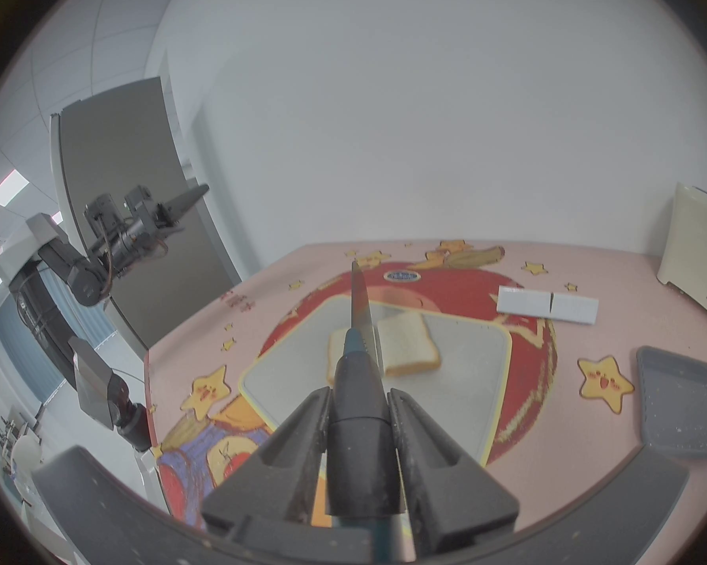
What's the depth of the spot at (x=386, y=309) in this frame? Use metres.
0.251 m.
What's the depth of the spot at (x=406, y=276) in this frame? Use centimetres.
30.8 cm.
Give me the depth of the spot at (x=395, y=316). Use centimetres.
21.4 cm.
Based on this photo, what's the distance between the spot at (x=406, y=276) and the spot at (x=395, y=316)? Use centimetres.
11.0 cm.
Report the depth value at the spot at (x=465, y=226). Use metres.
0.356 m.
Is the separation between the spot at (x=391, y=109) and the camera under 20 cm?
No.
